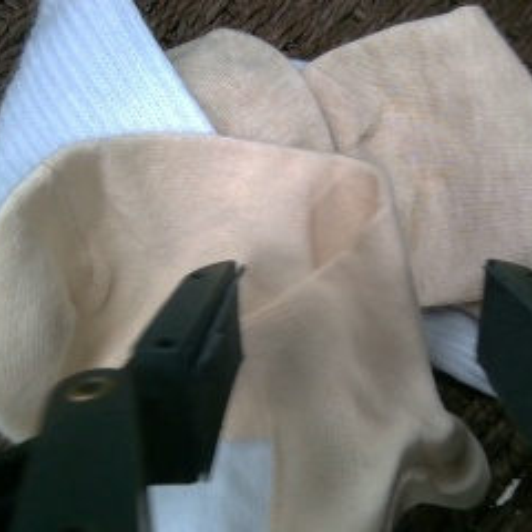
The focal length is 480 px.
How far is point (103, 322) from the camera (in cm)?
11.7
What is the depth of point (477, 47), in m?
0.134
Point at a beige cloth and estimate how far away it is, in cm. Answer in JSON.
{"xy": [355, 236], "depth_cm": 11.2}
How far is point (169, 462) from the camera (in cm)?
7.0
